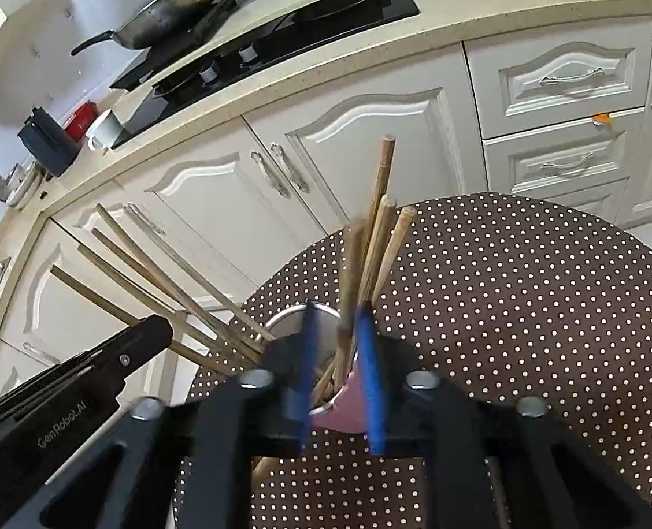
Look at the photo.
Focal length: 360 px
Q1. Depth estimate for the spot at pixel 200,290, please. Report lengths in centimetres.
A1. Approximately 120.4 centimetres.

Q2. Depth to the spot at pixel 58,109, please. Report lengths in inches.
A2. Approximately 45.0 inches.

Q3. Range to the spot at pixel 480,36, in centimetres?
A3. Approximately 41.7 centimetres.

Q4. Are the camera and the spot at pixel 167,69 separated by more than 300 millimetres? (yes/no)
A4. Yes.

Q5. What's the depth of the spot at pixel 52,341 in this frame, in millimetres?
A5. Approximately 830 millimetres.

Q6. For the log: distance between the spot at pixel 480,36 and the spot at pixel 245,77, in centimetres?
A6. Approximately 41.6 centimetres.

